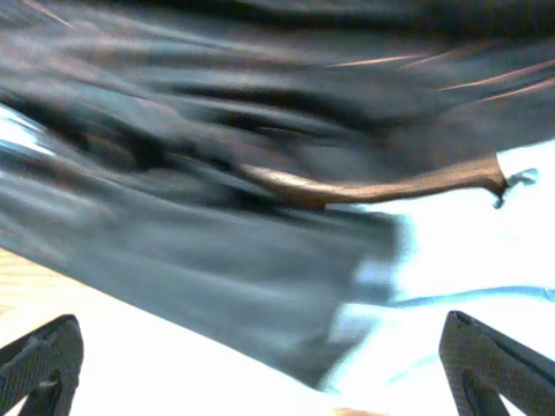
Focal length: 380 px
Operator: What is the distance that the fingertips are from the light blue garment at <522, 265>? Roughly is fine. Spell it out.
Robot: Twenty-two centimetres.
